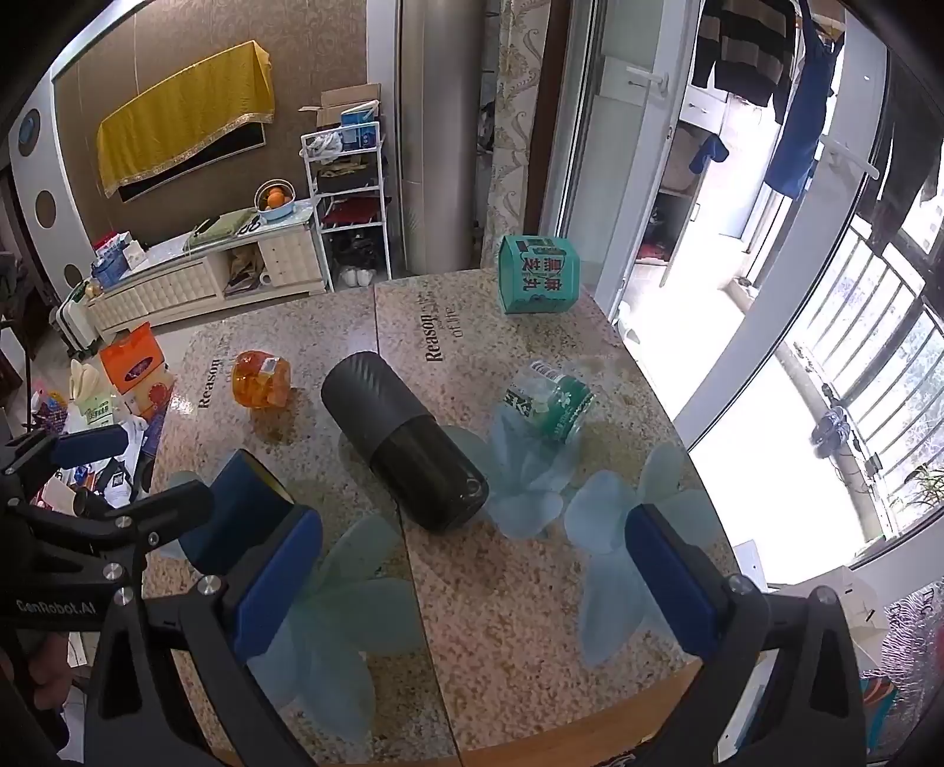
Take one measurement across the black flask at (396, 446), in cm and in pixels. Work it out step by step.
True size ≈ 6.9 cm
Endpoints: (371, 469), (432, 416)
Size in the image = √((432 - 371)² + (469 - 416)²) = 81 px
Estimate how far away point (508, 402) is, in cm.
36.7
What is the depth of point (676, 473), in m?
0.356
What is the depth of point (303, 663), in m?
0.228
